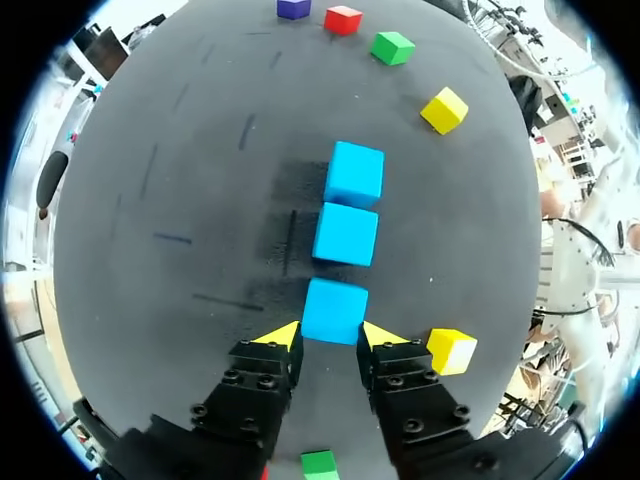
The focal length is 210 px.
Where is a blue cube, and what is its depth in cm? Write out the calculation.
Pixel: (336, 305)
Endpoints: (305, 306), (363, 318)
Span in the image = sqrt((363 - 305)^2 + (318 - 306)^2) = 59 px
True span: about 3.1 cm
Distance = focal length * true span / span in the image = 210 * 3.1 / 59 = 11.0 cm
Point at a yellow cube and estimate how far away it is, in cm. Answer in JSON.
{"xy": [445, 112], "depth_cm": 13.4}
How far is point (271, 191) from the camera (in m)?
0.13
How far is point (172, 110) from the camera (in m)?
0.12
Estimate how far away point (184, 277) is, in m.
0.12
